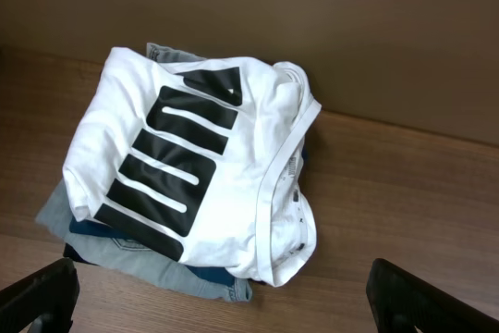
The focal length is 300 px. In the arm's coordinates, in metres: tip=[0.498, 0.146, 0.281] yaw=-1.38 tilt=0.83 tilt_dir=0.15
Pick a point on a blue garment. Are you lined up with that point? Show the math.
Blue garment: pixel (215, 274)
Spot straight below the gripper: (214, 281)
Gap right in the picture ~ 0.000 m
Gap up in the picture ~ 0.007 m
Picture right, in the arm's axes = (cos(yaw), sin(yaw)) = (cos(-1.38), sin(-1.38)) = (0.190, -0.982)
Picture up, in the arm's axes = (-sin(yaw), cos(yaw)) = (0.982, 0.190)
Move = gap right * picture right + gap up * picture up = 0.000 * (0.190, -0.982) + 0.007 * (0.982, 0.190) = (0.007, 0.001) m
Target = tip + move = (0.498, 0.146) + (0.007, 0.001) = (0.505, 0.147) m
Distance to move = sqrt(0.007**2 + 0.001**2) = 0.007 m
Lined up (within 0.02 m)? 0.007 < 0.02, so yes
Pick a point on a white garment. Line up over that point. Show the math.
White garment: pixel (237, 119)
Spot straight below the gripper: (214, 281)
Gap right in the picture ~ 0.019 m
Gap up in the picture ~ 0.151 m
Picture right, in the arm's axes = (cos(yaw), sin(yaw)) = (cos(-1.38), sin(-1.38)) = (0.190, -0.982)
Picture up, in the arm's axes = (-sin(yaw), cos(yaw)) = (0.982, 0.190)
Move = gap right * picture right + gap up * picture up = 0.019 * (0.190, -0.982) + 0.151 * (0.982, 0.190) = (0.152, 0.010) m
Target = tip + move = (0.498, 0.146) + (0.152, 0.010) = (0.650, 0.156) m
Distance to move = sqrt(0.152**2 + 0.010**2) = 0.152 m
Lined up before the move (within 0.02 m)? 0.152 >= 0.02, so no
